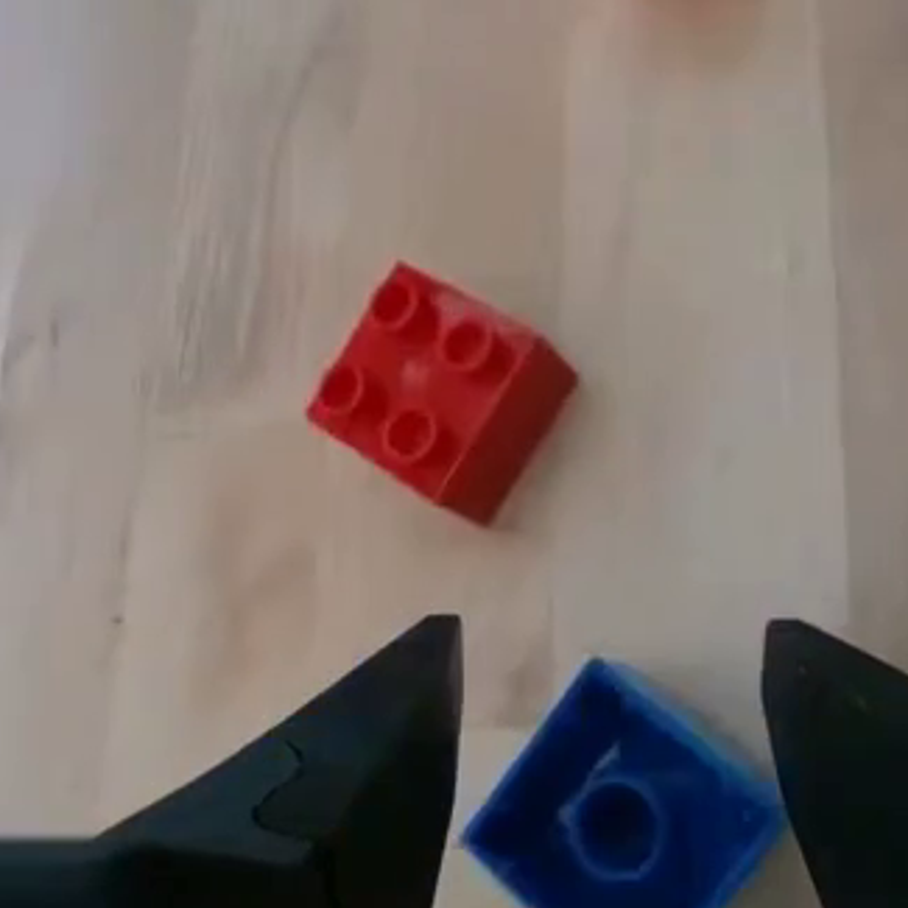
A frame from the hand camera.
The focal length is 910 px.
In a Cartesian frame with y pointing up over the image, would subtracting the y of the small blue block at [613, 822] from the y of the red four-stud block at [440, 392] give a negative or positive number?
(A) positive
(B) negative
A
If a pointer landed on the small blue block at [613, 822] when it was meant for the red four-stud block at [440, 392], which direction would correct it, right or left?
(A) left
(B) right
A
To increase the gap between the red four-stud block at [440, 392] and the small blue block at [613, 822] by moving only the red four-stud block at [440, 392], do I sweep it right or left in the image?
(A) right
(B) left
B
